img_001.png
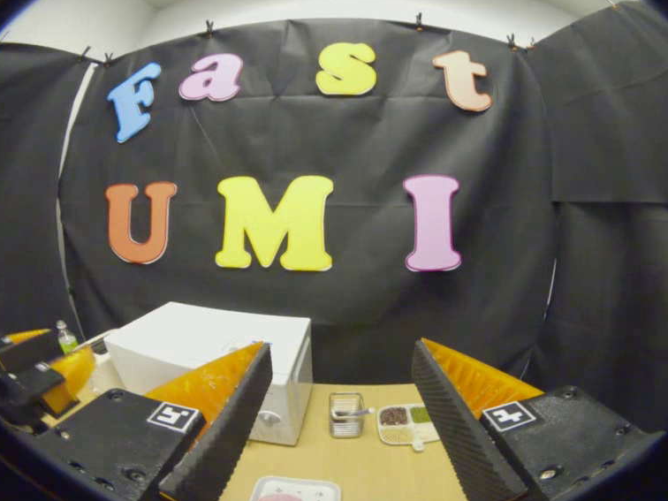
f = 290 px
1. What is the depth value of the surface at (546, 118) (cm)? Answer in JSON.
{"value_cm": 67.2}
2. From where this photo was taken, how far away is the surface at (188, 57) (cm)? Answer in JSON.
{"value_cm": 69.5}
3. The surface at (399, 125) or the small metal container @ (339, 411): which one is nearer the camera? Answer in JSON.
{"value": "small metal container @ (339, 411)"}
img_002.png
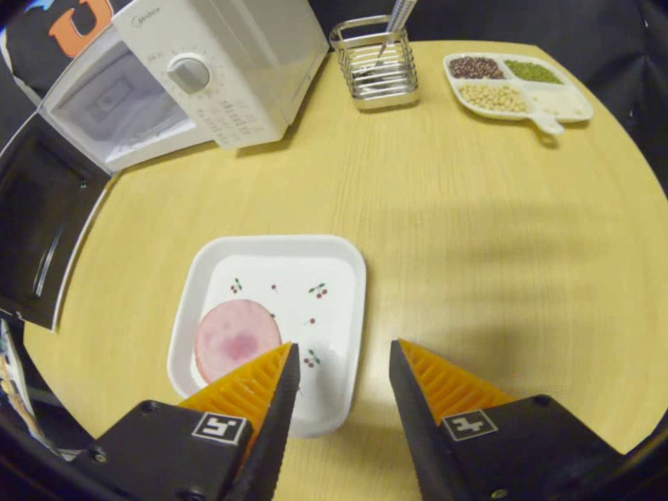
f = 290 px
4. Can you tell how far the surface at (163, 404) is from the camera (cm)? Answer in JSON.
{"value_cm": 7.1}
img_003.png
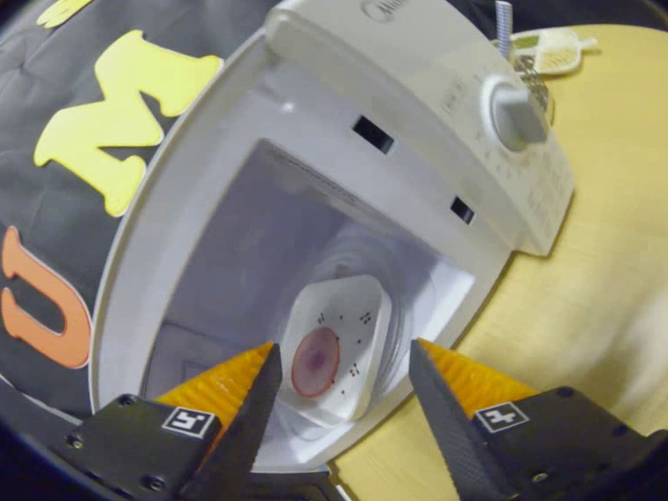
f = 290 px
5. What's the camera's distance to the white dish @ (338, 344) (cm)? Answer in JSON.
{"value_cm": 23.3}
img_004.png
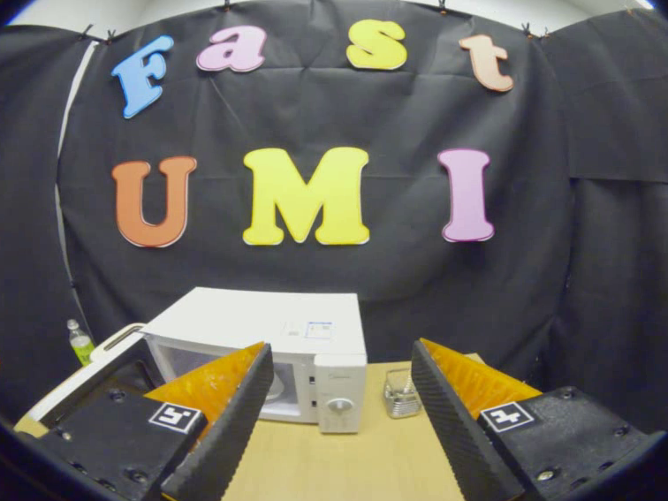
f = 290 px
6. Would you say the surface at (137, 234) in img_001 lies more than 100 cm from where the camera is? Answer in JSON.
{"value": false}
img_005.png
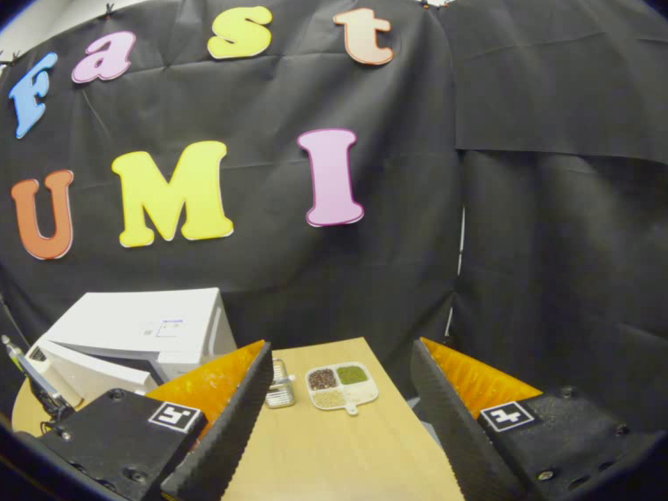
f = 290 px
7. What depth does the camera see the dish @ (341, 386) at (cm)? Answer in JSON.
{"value_cm": 60.4}
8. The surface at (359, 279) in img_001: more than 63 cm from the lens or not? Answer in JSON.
{"value": true}
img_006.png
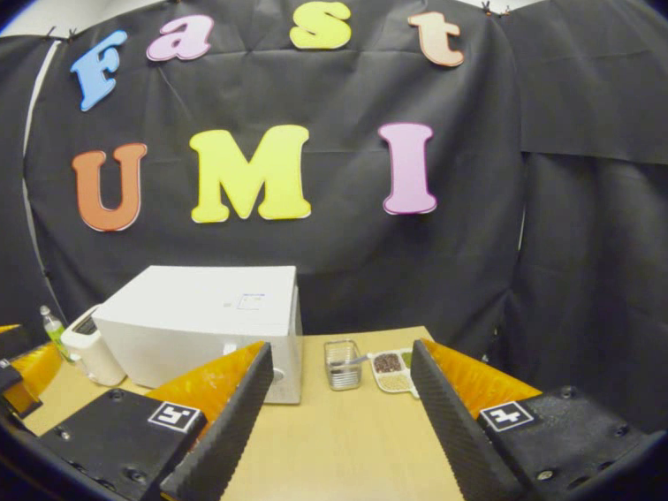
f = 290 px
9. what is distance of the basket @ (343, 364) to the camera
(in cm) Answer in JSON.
{"value_cm": 61.8}
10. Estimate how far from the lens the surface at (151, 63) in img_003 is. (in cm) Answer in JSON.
{"value_cm": 33.2}
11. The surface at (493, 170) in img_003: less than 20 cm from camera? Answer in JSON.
{"value": true}
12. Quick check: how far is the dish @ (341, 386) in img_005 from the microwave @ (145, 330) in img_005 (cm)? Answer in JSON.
{"value_cm": 45.8}
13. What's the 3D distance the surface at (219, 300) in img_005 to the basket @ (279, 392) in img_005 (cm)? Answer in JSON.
{"value_cm": 29.6}
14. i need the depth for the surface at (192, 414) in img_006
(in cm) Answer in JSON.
{"value_cm": 6.7}
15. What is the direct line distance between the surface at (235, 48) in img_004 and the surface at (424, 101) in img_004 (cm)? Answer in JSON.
{"value_cm": 63.0}
